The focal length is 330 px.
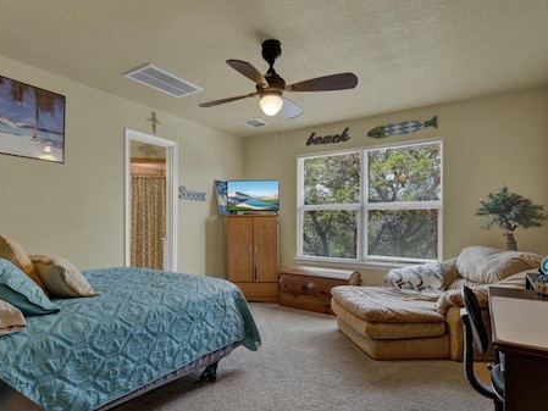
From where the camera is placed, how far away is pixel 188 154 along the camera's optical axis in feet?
15.8

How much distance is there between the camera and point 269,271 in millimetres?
5042

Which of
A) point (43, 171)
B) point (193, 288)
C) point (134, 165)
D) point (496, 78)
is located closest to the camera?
point (193, 288)

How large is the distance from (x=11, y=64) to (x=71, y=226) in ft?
5.19

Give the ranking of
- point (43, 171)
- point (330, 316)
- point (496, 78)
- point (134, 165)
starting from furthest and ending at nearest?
point (134, 165), point (330, 316), point (496, 78), point (43, 171)

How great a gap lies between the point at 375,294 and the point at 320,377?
1.34m

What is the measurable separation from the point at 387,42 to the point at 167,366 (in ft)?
9.63

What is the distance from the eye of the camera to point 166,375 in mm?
1987

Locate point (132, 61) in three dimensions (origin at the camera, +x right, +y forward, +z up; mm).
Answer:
(-1304, 3010, 1309)

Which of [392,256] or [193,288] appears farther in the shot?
[392,256]

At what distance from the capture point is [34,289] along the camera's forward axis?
1653 mm

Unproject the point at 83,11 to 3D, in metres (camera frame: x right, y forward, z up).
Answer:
(-1.33, 2.28, 1.34)

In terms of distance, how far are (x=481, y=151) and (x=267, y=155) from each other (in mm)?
2983

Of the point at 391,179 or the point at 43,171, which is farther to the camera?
the point at 391,179

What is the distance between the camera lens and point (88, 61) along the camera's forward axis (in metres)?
2.99

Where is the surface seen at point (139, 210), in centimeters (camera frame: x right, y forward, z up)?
(-225, 538, -9)

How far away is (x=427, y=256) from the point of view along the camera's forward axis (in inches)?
178

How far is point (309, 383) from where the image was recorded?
2487mm

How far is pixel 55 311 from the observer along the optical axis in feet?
5.54

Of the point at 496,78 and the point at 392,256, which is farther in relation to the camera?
the point at 392,256

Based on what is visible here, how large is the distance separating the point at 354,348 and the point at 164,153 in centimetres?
410

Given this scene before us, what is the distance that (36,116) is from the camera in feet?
10.0

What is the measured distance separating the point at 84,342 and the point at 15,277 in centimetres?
48
